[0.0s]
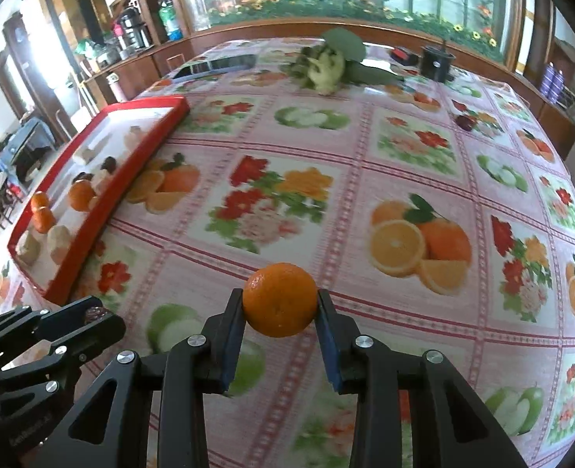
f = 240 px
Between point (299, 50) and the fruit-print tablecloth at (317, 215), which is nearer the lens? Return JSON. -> {"result": "fruit-print tablecloth at (317, 215)"}
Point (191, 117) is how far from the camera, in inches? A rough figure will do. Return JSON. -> {"result_in": 11}
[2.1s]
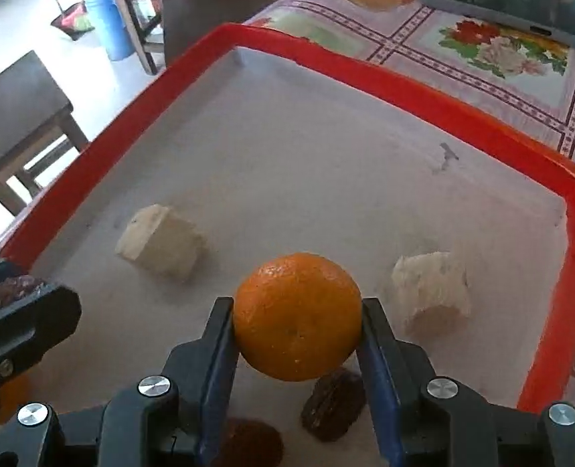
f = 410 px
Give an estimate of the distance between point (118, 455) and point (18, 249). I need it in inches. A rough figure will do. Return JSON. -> {"result_in": 5}
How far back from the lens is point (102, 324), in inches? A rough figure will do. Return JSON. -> {"result_in": 6}
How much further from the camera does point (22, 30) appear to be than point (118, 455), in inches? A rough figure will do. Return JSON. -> {"result_in": 72}
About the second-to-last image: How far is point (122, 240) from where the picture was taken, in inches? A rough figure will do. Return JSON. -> {"result_in": 7}
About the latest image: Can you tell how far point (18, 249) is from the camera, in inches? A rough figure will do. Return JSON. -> {"result_in": 6}
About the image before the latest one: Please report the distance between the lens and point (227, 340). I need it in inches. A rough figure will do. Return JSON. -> {"result_in": 3}
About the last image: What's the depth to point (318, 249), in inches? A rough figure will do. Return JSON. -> {"result_in": 6}
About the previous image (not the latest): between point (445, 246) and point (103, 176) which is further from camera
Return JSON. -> {"result": "point (103, 176)"}
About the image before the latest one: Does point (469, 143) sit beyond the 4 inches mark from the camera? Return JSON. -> {"result": true}
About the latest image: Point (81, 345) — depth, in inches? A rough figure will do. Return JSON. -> {"result_in": 6}
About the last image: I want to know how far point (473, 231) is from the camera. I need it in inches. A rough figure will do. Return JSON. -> {"result_in": 6}
